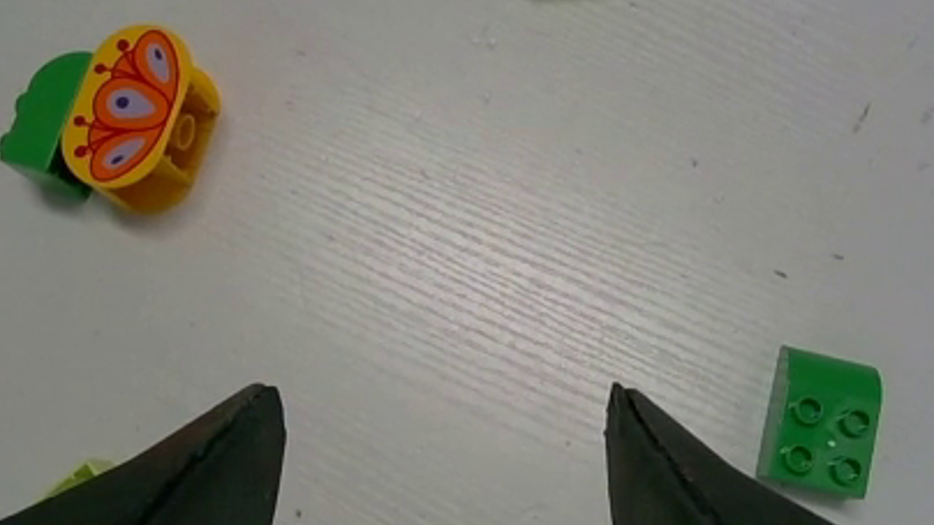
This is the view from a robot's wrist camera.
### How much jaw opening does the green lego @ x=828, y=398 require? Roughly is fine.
3 cm

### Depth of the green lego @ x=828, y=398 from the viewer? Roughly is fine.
Roughly 30 cm from the viewpoint.

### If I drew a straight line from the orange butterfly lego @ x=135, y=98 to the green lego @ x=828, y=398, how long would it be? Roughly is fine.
Roughly 26 cm in a straight line.

